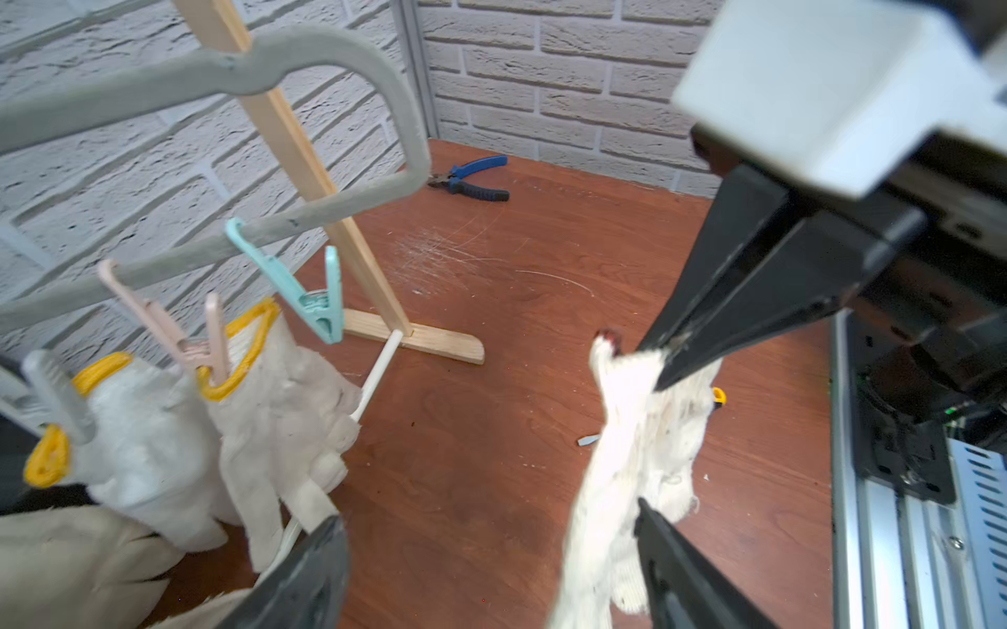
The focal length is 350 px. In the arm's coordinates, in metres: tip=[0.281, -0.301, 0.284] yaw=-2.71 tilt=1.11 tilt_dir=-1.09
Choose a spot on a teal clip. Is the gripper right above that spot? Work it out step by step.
Teal clip: at (316, 306)
Spot straight below the gripper: (525, 581)
Error right in the image ≈ -0.104 m
Error up in the image ≈ 0.109 m
Image right, in the arm's axes = (cos(yaw), sin(yaw)) = (cos(-2.71), sin(-2.71)) = (-0.908, -0.418)
Image up, in the arm's axes = (-sin(yaw), cos(yaw)) = (0.418, -0.908)
Move = error right * image right + error up * image up = -0.104 * (-0.908, -0.418) + 0.109 * (0.418, -0.908) = (0.140, -0.056) m
New position = tip + move = (0.281, -0.301) + (0.140, -0.056) = (0.421, -0.357) m
Distance to move = sqrt(0.140^2 + (-0.056)^2) = 0.151 m
Lined up (within 0.02 m)? 0.151 >= 0.02, so no
